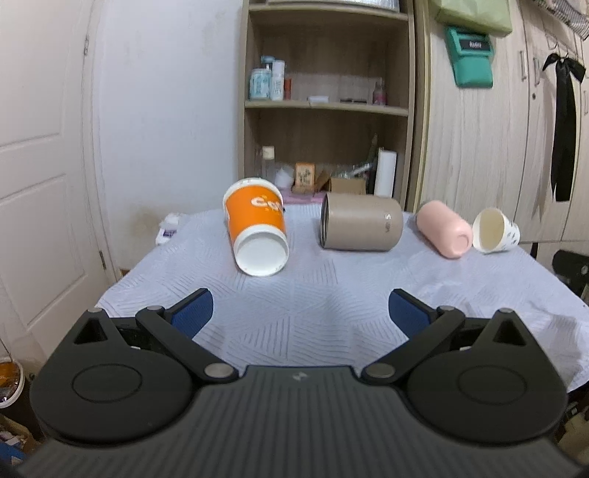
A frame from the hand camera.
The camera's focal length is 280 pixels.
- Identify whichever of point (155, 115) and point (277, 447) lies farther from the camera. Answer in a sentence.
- In terms of distance to the camera, between point (155, 115) and point (277, 447) the larger belongs to point (155, 115).
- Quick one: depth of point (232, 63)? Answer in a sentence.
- Judging by eye, point (232, 63) is 96.7 centimetres from the camera.
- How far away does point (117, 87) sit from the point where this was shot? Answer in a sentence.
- The distance between the lens and point (117, 87) is 97.4 centimetres.
